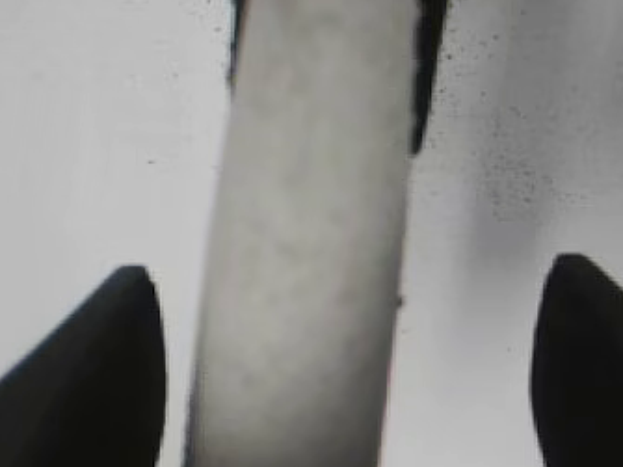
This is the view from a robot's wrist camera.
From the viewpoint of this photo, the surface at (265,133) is 7.0cm away.
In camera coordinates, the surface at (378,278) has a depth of 7.5cm.
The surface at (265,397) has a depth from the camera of 7.8cm.
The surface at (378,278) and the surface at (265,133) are 1.6cm apart.
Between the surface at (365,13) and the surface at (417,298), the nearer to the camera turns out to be the surface at (365,13).
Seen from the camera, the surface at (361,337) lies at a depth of 7.7cm.
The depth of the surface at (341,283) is 7.3cm.
